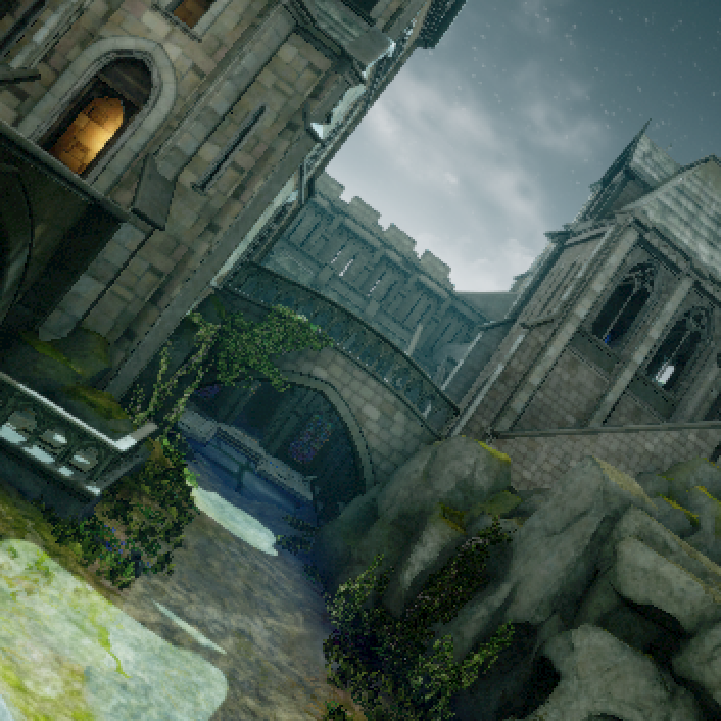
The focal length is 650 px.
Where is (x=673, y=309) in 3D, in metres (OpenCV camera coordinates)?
(13.53, -2.19, 26.40)

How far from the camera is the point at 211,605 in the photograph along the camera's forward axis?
1589cm

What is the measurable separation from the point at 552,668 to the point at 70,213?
14789 millimetres

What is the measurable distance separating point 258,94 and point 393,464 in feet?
41.2

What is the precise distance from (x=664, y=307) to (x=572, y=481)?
39.8ft

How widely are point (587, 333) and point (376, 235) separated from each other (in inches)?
809

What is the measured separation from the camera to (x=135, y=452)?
17934 mm

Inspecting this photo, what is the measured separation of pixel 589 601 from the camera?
15.9m

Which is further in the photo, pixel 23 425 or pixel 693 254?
pixel 693 254

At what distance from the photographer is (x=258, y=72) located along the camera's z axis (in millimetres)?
18612

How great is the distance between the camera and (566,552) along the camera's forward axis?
55.0 feet

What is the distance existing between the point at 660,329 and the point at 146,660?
22.7 m

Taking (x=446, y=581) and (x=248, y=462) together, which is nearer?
(x=446, y=581)

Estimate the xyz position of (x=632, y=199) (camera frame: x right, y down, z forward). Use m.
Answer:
(13.71, -8.08, 30.88)

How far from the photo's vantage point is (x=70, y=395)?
658 inches

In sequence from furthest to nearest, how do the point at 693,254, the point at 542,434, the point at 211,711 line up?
the point at 693,254, the point at 542,434, the point at 211,711

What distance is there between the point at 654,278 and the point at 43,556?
80.4 ft

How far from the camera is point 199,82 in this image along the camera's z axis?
723 inches

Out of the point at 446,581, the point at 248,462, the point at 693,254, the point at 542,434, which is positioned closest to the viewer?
the point at 446,581

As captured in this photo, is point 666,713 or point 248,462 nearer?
point 666,713

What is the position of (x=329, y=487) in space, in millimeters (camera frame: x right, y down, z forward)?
(-1236, 6265, 33215)

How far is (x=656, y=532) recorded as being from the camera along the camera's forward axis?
52.2ft

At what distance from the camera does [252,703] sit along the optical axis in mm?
13218
